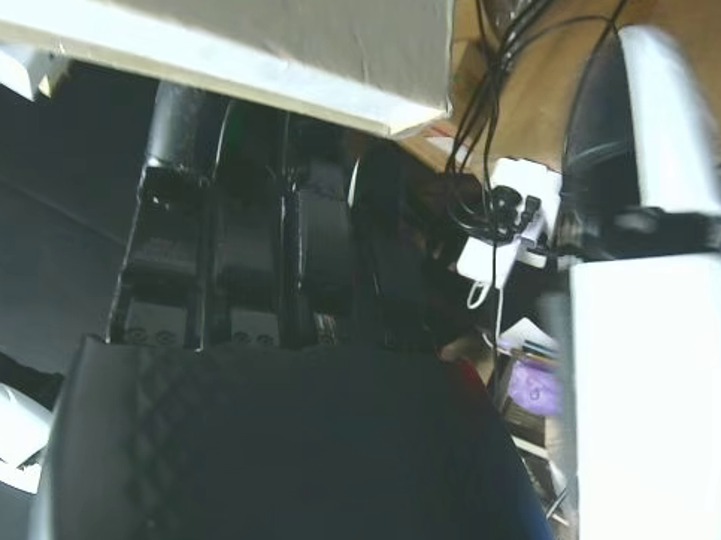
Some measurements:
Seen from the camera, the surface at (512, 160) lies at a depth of five hundred thirty-nine millimetres.
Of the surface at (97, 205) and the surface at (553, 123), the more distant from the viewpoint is the surface at (553, 123).
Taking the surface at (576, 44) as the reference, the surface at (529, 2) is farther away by one hundred millimetres.
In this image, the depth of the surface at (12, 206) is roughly four hundred thirteen millimetres.
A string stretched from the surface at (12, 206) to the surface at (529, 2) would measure six hundred thirty-six millimetres.
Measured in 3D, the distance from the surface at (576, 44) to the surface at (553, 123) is one hundred millimetres.
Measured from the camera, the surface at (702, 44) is four hundred fifty-two millimetres away.
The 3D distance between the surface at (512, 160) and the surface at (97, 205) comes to four hundred twenty-five millimetres.
